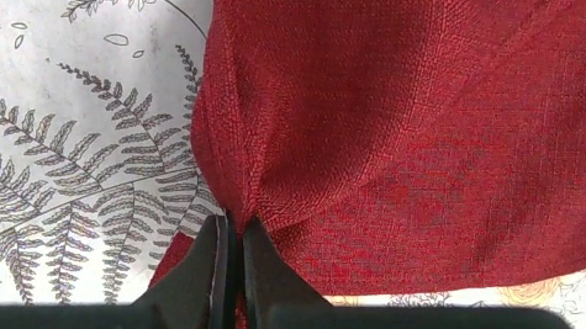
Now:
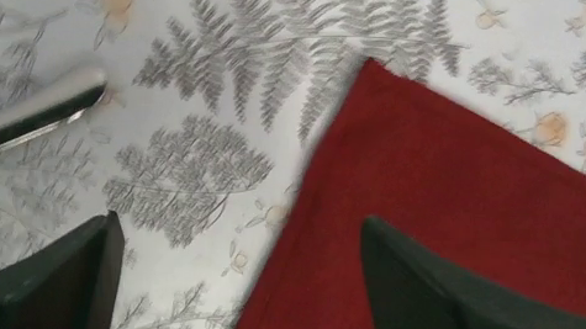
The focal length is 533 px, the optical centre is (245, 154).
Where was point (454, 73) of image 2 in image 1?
out of view
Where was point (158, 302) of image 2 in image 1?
out of view
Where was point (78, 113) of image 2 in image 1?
out of view
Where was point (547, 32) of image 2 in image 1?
out of view
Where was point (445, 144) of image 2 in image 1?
out of view
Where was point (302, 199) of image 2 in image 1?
out of view
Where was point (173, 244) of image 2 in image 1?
out of view
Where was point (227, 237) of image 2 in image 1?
out of view
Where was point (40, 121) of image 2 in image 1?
out of view
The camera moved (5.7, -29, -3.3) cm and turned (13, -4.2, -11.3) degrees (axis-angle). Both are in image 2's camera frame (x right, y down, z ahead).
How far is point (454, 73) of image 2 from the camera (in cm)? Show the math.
In image 1: out of view, so can't triangulate
Depth by eye ~ 26.1 cm
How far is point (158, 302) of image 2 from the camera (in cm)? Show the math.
In image 1: out of view, so can't triangulate
Depth by eye ~ 24.1 cm
